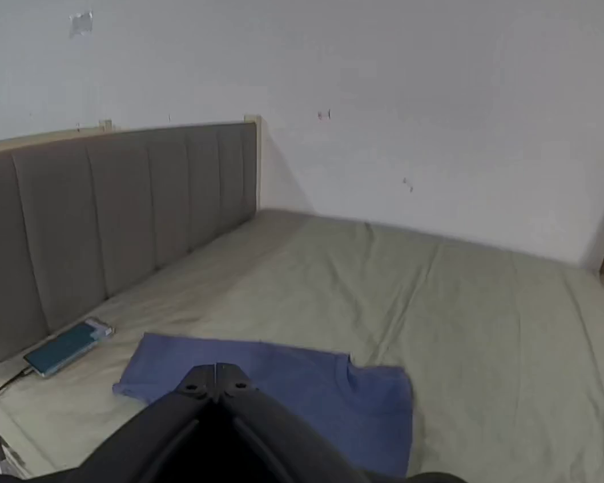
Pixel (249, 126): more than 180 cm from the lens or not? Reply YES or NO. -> NO.
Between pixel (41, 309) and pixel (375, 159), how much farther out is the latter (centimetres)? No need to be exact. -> 74 cm.
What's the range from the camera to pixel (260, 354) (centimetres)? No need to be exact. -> 51 cm.
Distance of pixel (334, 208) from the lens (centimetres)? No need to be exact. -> 128 cm.
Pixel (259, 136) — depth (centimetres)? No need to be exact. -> 121 cm.
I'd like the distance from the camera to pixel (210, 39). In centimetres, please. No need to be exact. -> 116 cm.
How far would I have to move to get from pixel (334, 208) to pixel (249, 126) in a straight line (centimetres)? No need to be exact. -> 45 cm.
